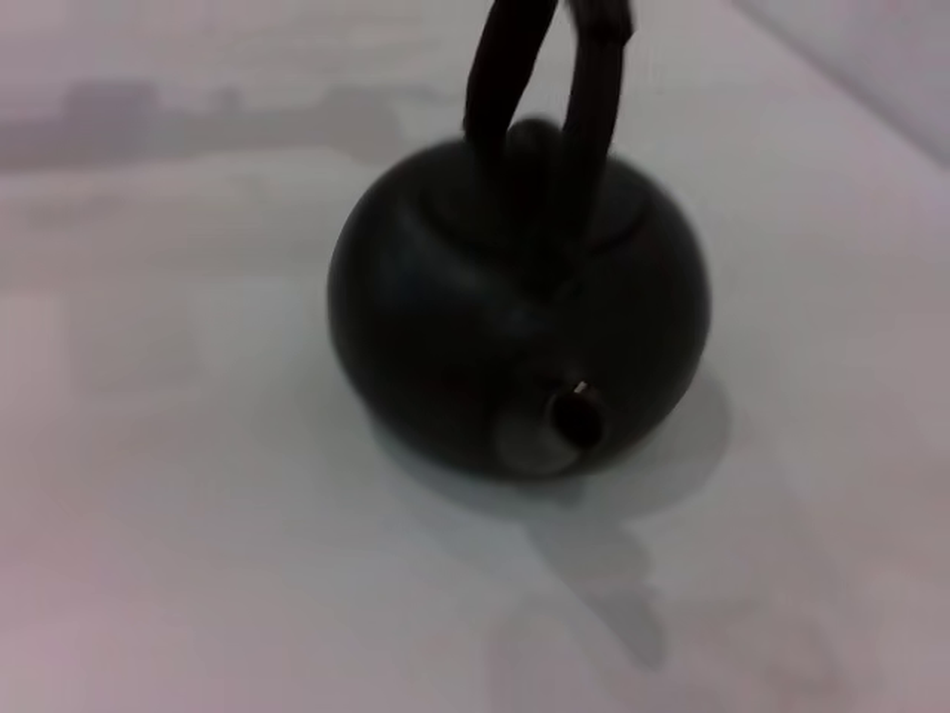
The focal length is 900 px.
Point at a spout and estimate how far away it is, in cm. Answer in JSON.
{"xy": [572, 421], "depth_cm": 20.5}
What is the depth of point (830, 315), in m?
0.377
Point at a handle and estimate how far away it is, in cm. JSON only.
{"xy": [595, 101], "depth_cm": 22.0}
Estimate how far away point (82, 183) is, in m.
0.418
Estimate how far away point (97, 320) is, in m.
0.348
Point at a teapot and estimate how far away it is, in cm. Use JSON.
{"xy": [512, 318], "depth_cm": 24.4}
